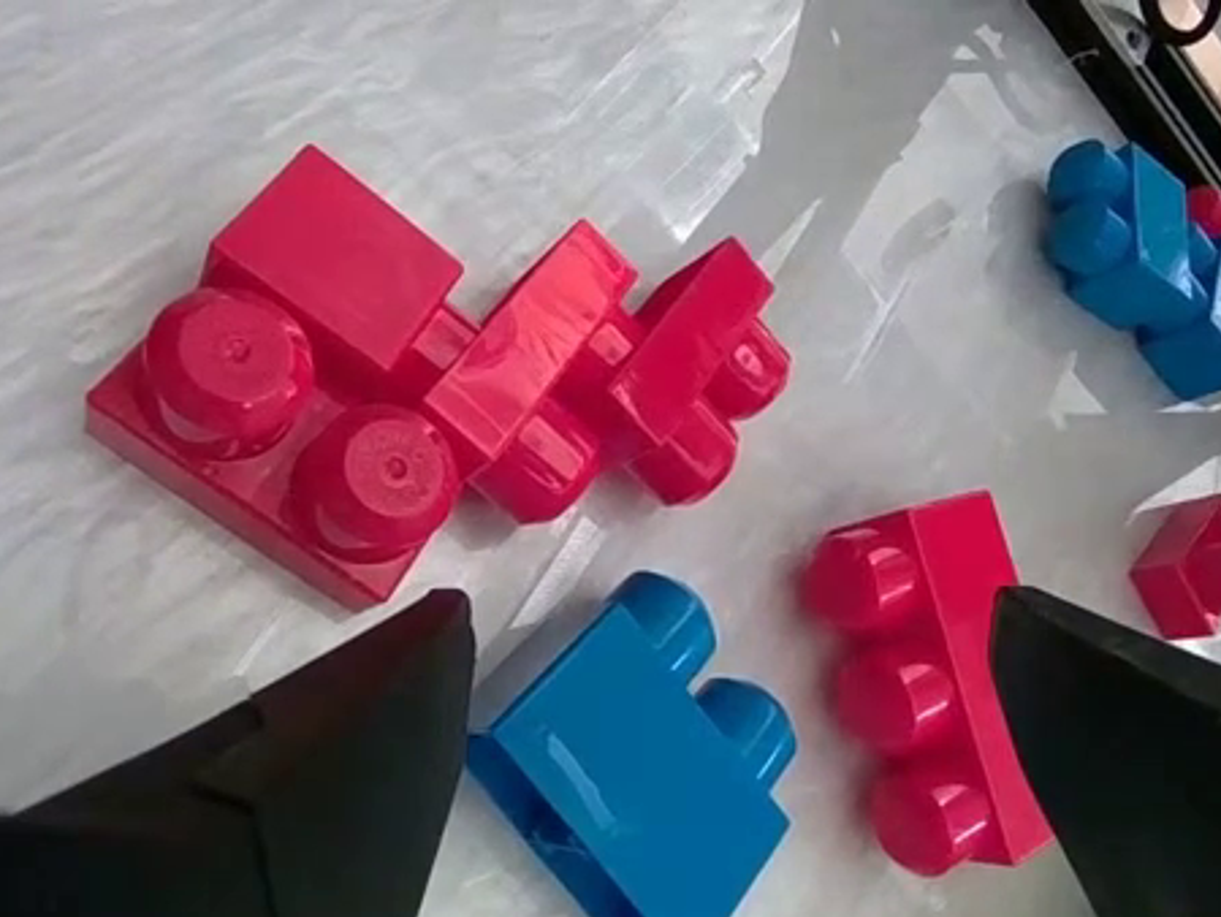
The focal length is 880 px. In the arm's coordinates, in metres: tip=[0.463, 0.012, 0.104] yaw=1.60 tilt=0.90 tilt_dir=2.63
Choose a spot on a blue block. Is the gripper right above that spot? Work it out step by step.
Blue block: at (630, 774)
Going straight down, the gripper lands at: (493, 708)
Offset right in the picture ≈ 0.030 m
Offset up in the picture ≈ -0.011 m
Picture right, in the arm's axes = (cos(yaw), sin(yaw)) = (cos(1.60), sin(1.60)) = (-0.029, 1.000)
Picture up, in the arm's axes = (-sin(yaw), cos(yaw)) = (-1.000, -0.029)
Move = offset right × picture right + offset up × picture up = 0.030 × (-0.029, 1.000) + (-0.011) × (-1.000, -0.029) = (0.010, 0.030) m
New position = tip + move = (0.463, 0.012) + (0.010, 0.030) = (0.473, 0.042) m
Length of the move = √(0.010² + 0.030²) = 0.032 m
Lined up (within 0.02 m)? 0.032 ≥ 0.02, so no
